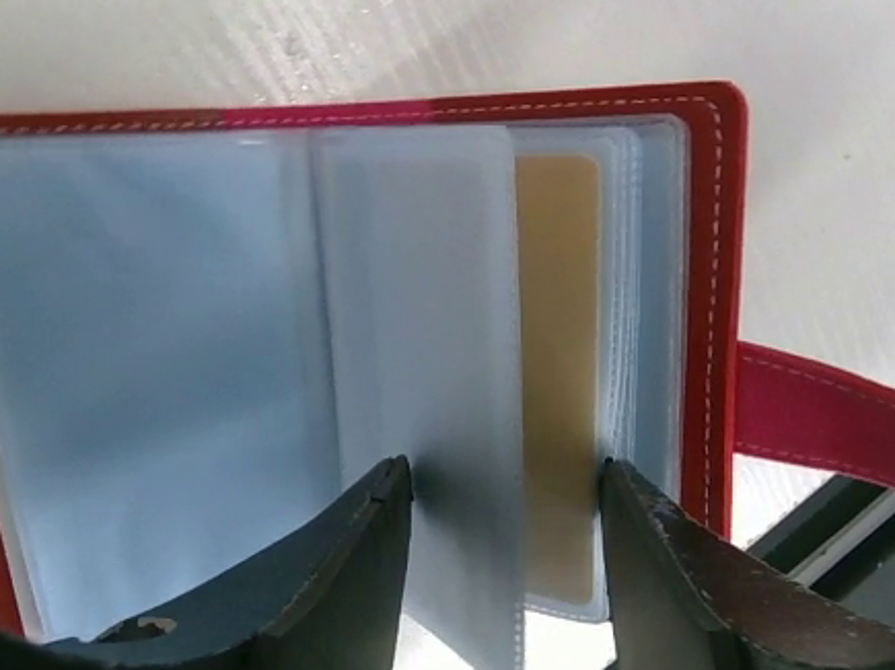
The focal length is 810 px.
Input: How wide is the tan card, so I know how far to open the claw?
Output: 12mm
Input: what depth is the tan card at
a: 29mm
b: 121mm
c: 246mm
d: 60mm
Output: b
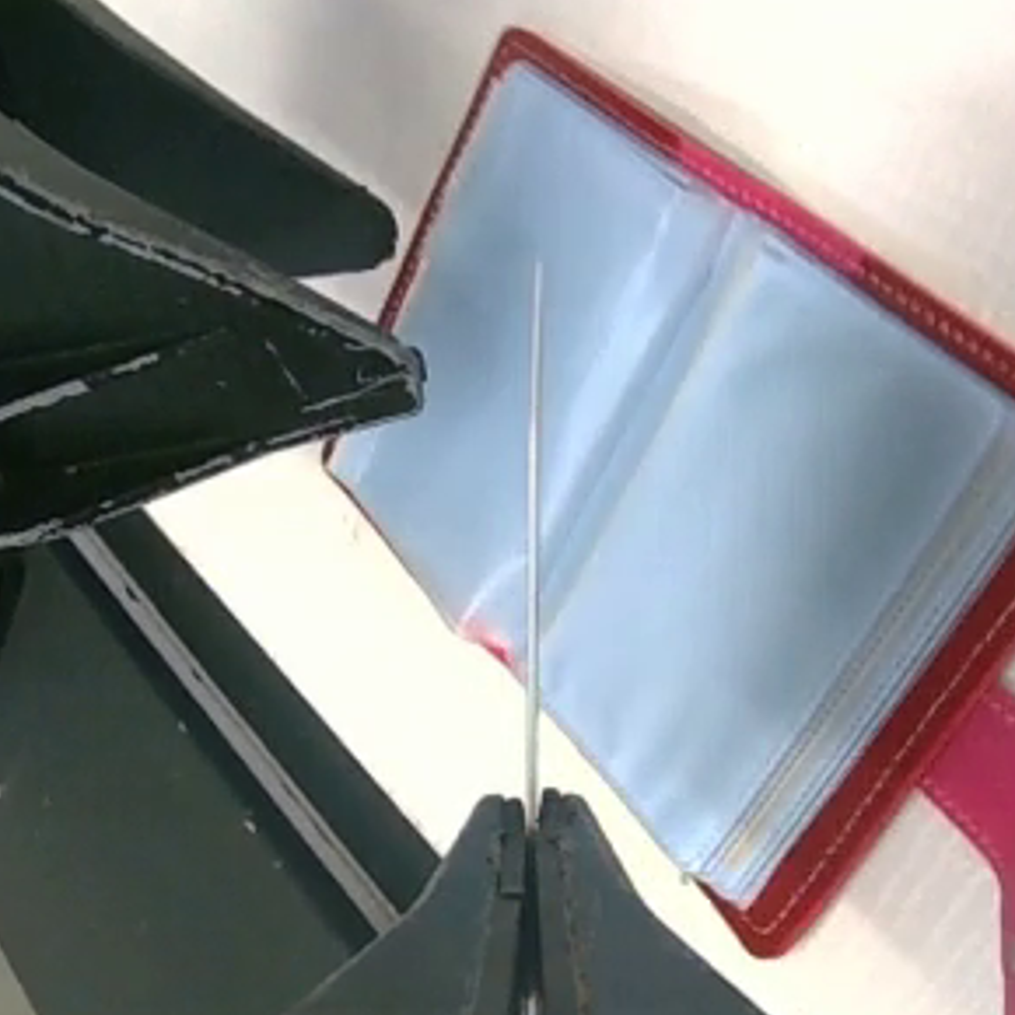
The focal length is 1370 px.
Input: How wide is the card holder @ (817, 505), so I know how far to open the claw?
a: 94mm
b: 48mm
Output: a
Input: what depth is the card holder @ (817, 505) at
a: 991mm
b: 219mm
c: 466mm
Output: b
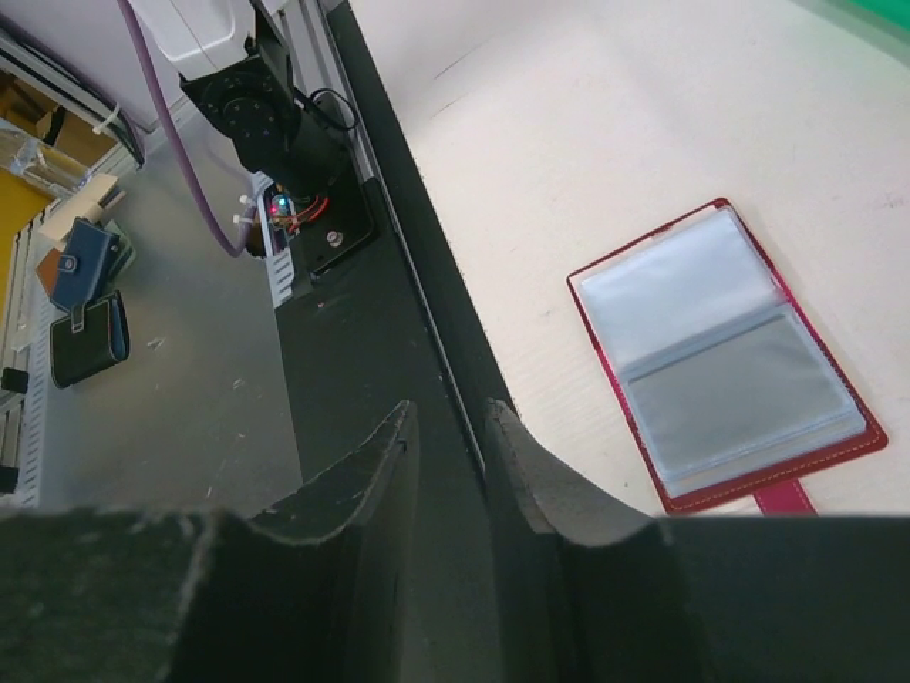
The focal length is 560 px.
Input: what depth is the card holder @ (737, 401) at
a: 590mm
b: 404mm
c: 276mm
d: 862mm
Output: c
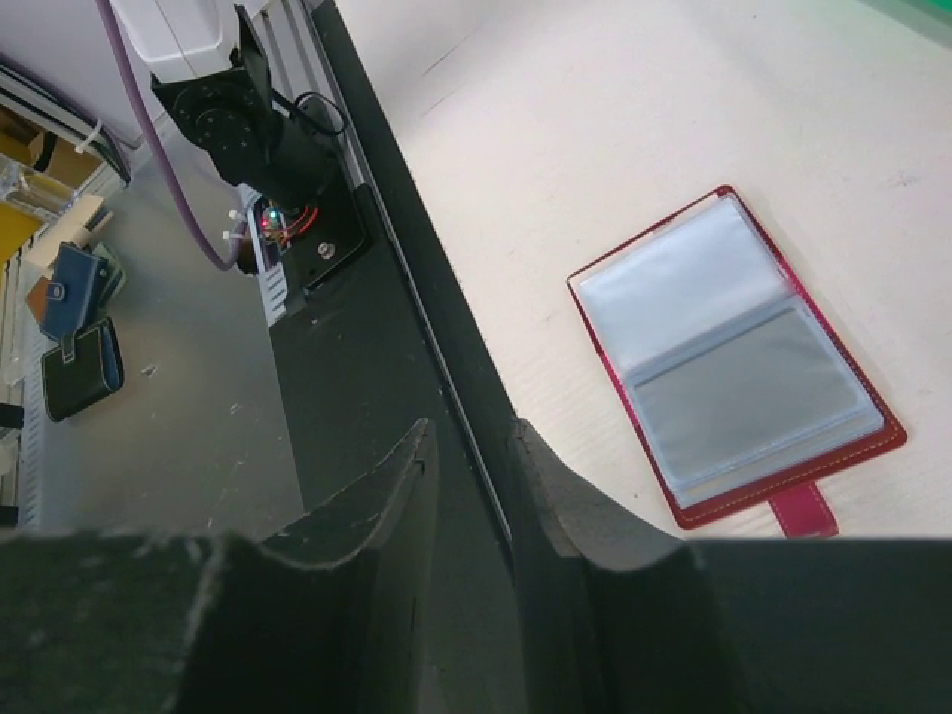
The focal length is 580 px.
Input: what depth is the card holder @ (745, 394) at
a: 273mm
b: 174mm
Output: a
